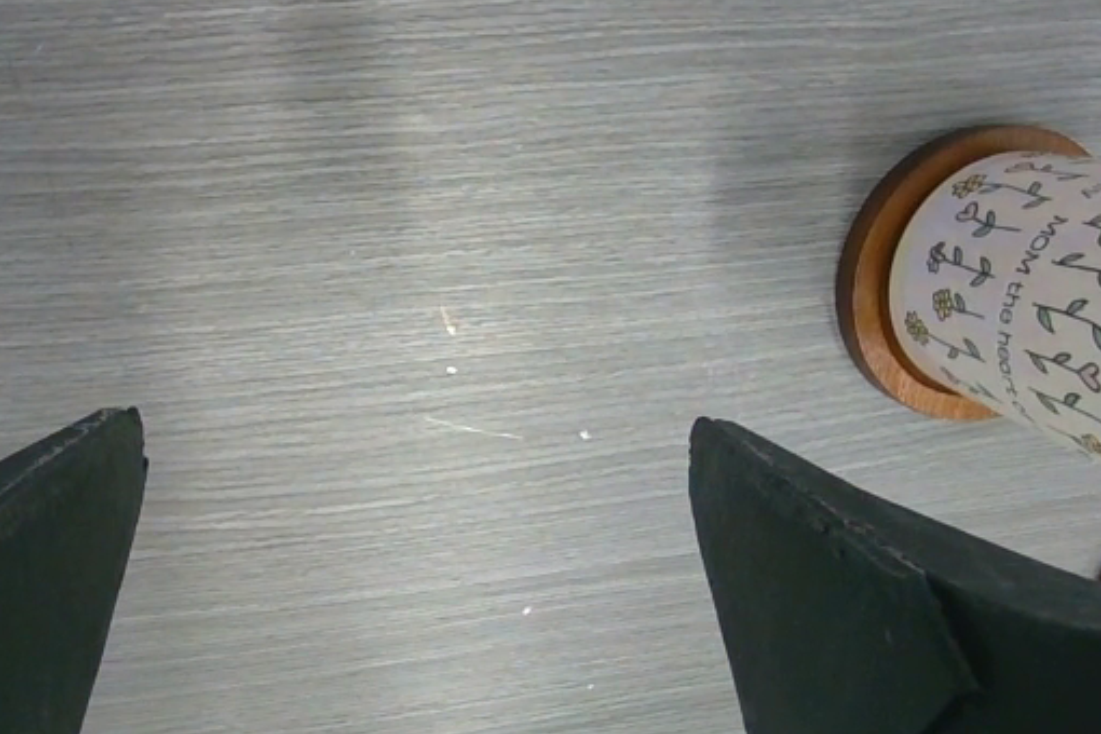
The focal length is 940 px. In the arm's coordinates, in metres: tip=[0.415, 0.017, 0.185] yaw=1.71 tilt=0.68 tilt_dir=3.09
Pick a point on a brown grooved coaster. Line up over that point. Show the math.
Brown grooved coaster: at (953, 150)
Where the gripper would land: (344, 267)
Offset right in the picture ≈ 0.210 m
Offset up in the picture ≈ 0.038 m
Picture right, in the arm's axes = (cos(yaw), sin(yaw)) = (cos(1.71), sin(1.71)) = (-0.139, 0.990)
Picture up, in the arm's axes = (-sin(yaw), cos(yaw)) = (-0.990, -0.139)
Move = offset right × picture right + offset up × picture up = 0.210 × (-0.139, 0.990) + 0.038 × (-0.990, -0.139) = (-0.067, 0.203) m
Goal = tip + move = (0.415, 0.017) + (-0.067, 0.203) = (0.348, 0.220) m
Length of the move = √((-0.067)² + 0.203²) = 0.214 m
Lined up to begin with (within 0.02 m)? 0.214 ≥ 0.02, so no
